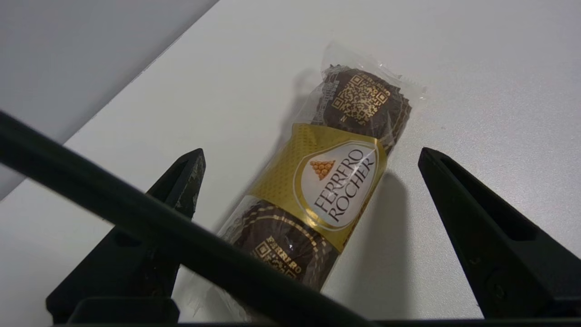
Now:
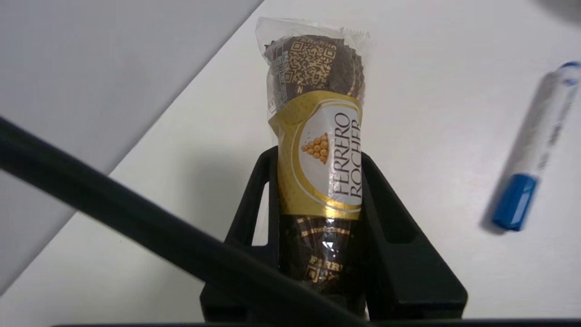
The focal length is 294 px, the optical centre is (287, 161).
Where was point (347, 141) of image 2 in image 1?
moved
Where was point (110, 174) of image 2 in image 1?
[113, 105]
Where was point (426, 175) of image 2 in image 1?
[569, 118]
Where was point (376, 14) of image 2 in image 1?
out of view
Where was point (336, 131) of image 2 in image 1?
moved
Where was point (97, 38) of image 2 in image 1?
out of view
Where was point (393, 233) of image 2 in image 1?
on the gripper
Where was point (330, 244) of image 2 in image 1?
moved
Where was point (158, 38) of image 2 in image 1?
out of view
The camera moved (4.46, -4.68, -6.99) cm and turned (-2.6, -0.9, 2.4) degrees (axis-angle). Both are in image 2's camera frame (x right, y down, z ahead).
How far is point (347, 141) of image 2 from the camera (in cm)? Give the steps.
In image 1: it moved, so can't triangulate
Estimated depth: about 9.1 cm
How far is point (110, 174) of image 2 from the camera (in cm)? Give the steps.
In image 1: (113, 105)
Lens distortion: small
Corrected for the turn = (113, 105) rotated by (2.6, 0.9, -2.4) degrees = (115, 99)
Disparity in y = 99 - 174 = -75 px
Pixels from centre = 99 - 161 = -62 px
Depth = (focal length * move down - pixels from centre * move ahead) / disparity = (294 * (-4.68) - (-62) * (-6.99)) / (-75) = (-1375.92 - 433.38) / (-75) = -1809.3 / (-75) = 24.1 cm
